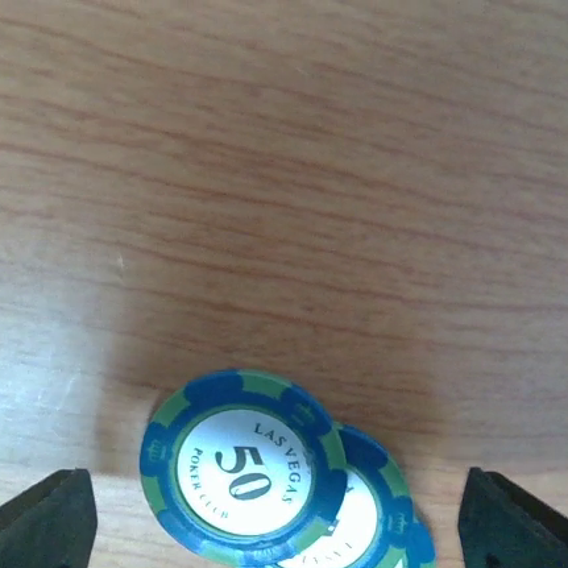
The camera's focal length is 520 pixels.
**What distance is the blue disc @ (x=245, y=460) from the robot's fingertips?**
approx 0.4 in

